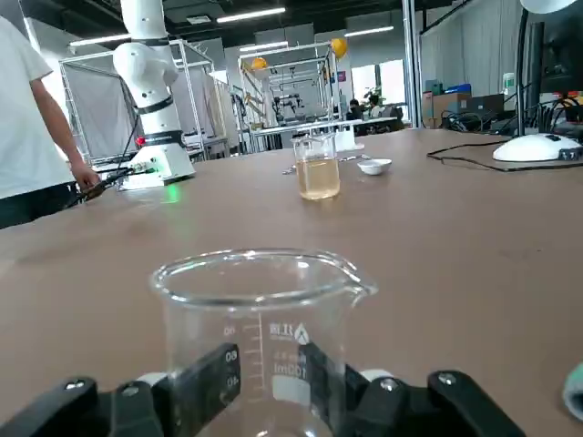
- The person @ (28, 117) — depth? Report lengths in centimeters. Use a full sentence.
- The depth of the person @ (28, 117) is 115.0cm.
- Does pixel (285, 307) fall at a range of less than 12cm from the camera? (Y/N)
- Y
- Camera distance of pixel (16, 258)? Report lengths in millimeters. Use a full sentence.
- Pixel (16, 258) lies at roughly 499mm from the camera.
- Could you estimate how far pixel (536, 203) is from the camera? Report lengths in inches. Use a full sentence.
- The camera is separated from pixel (536, 203) by 15.9in.
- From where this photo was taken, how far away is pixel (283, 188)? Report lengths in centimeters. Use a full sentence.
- Pixel (283, 188) appears at a camera distance of 72.9cm.
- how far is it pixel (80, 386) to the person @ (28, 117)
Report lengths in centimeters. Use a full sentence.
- The person @ (28, 117) lies at a distance from pixel (80, 386) of about 138.1cm.
